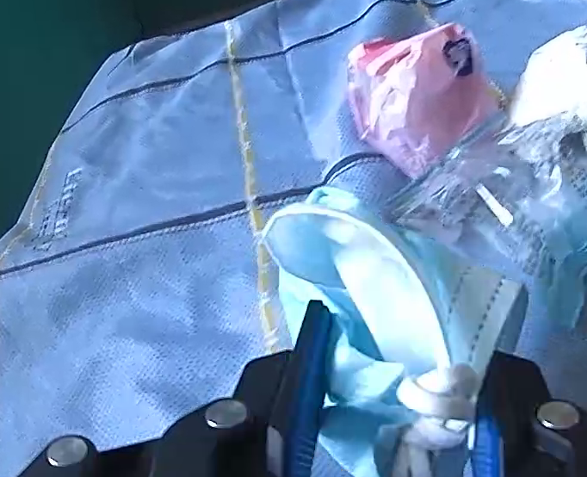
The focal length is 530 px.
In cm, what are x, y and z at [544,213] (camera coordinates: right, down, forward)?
(9.2, -0.8, 18.0)

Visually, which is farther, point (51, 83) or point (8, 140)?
point (51, 83)

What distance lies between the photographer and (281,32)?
15.73 inches

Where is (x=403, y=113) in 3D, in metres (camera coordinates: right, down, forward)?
(0.047, -0.055, 0.224)

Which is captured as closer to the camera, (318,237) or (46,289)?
(318,237)

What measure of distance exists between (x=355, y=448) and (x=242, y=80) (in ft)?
1.002

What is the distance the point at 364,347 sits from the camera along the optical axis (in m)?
0.112

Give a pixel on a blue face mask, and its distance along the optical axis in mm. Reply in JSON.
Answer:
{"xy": [362, 285], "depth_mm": 110}

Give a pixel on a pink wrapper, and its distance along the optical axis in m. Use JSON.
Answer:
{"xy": [419, 88], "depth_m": 0.218}

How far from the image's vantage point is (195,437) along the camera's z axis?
0.076 meters

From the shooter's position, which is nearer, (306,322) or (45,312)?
(306,322)

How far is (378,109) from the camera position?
0.234 meters

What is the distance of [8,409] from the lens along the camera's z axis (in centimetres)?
22.2

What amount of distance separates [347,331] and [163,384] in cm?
12.4

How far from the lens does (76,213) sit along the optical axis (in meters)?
0.313

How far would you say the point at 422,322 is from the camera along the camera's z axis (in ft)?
0.333

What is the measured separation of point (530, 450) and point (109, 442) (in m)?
0.178

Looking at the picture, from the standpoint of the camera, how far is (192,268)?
0.831 feet

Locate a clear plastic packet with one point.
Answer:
[496, 208]

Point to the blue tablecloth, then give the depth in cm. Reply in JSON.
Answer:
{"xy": [133, 319], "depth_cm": 24.1}

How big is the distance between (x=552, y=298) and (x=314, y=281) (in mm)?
101
